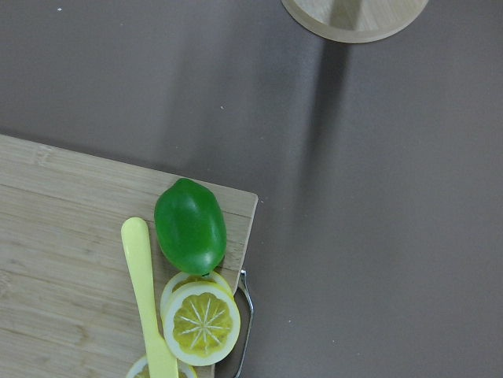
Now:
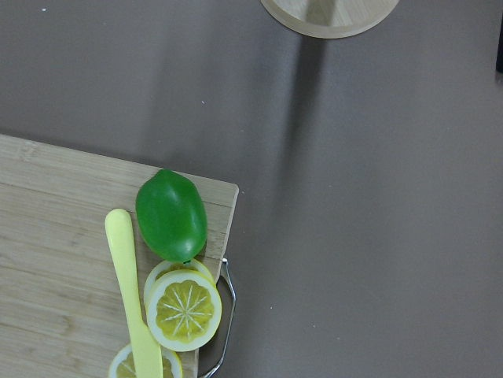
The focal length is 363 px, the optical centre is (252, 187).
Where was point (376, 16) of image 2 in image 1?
[402, 21]
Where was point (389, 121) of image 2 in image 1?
[414, 130]
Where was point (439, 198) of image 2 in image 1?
[465, 211]
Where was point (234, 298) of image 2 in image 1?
[252, 310]
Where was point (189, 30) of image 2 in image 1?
[208, 32]
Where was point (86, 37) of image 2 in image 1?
[103, 38]
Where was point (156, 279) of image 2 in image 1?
[173, 290]
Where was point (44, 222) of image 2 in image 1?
[59, 229]
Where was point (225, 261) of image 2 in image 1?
[243, 272]
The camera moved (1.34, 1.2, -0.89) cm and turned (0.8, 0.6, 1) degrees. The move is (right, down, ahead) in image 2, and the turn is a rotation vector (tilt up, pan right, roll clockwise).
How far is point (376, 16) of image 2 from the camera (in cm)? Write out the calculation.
In image 1: (402, 21)
Lens distortion: small
With the camera's turn undone = (402, 21) rotated by (-0.8, -0.6, -1) degrees = (394, 25)
Parallax in x = 394 - 376 = 18 px
Pixels from centre = 394 - 252 = 142 px
Depth = (focal length * move right - pixels from centre * move ahead) / parallax = (363 * 1.34 - 142 * (-0.89)) / 18 = (486.42 - (-126.38)) / 18 = 612.8 / 18 = 34.0 cm
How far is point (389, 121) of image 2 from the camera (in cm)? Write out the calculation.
In image 1: (414, 130)
Lens distortion: small
With the camera's turn undone = (414, 130) rotated by (-0.8, -0.6, -1) degrees = (408, 133)
Parallax in x = 408 - 389 = 19 px
Pixels from centre = 408 - 252 = 156 px
Depth = (focal length * move right - pixels from centre * move ahead) / parallax = (363 * 1.34 - 156 * (-0.89)) / 19 = (486.42 - (-138.84)) / 19 = 625.26 / 19 = 32.9 cm
